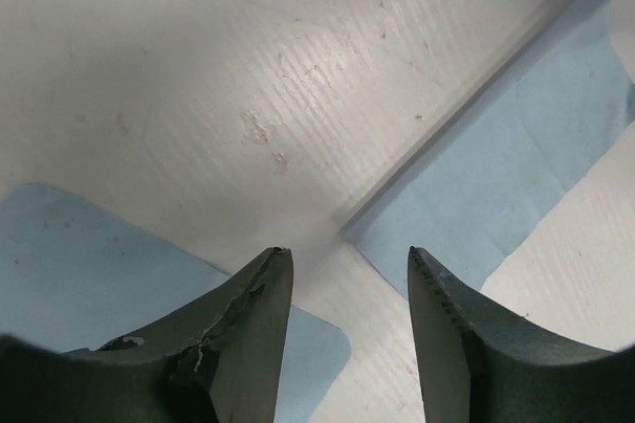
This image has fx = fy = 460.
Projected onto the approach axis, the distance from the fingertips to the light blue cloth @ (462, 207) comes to 1.5 inches.
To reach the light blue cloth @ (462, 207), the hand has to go right.
